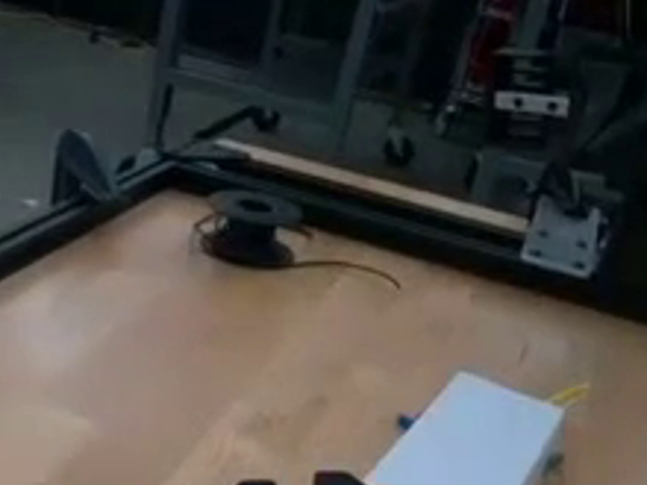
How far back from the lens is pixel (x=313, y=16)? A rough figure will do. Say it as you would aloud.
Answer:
three hundred eight centimetres
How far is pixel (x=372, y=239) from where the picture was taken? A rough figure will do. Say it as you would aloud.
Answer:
seventy-one centimetres
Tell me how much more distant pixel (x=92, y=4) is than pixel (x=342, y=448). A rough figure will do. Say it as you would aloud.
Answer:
three hundred forty-four centimetres
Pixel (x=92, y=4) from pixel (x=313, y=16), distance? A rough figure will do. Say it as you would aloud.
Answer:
one hundred twenty-two centimetres
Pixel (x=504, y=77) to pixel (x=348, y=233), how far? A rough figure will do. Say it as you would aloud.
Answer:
nineteen centimetres
